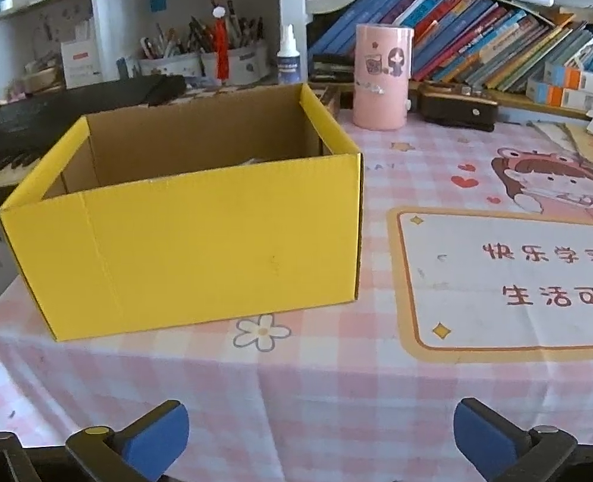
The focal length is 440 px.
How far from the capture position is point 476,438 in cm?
10.7

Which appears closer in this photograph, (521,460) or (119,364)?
(521,460)

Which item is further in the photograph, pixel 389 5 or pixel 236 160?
pixel 389 5

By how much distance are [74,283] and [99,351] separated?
0.185 feet

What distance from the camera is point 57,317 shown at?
0.29 m

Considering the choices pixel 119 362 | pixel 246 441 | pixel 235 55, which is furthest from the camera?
pixel 235 55

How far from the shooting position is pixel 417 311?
314mm

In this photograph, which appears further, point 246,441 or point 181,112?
point 181,112

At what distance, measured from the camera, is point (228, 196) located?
0.857 ft

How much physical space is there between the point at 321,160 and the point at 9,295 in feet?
1.03

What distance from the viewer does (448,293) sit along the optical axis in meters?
0.33

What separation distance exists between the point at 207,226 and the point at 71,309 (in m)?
0.12

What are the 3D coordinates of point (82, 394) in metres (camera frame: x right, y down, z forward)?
(-0.184, 0.124, 0.330)

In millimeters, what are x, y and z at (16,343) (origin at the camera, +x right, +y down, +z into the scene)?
(-237, 78, 313)

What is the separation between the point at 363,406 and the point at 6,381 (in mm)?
332

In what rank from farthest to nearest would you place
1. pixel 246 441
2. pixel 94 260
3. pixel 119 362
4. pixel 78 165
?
pixel 78 165 → pixel 246 441 → pixel 119 362 → pixel 94 260

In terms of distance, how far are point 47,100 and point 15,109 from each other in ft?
0.30

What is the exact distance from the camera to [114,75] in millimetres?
868

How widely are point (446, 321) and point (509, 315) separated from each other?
53 millimetres

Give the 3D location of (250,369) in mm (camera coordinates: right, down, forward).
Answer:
(-31, 83, 280)

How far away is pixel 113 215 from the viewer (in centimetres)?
25.4

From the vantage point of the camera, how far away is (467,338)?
286 millimetres

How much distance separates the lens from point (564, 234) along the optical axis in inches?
15.74
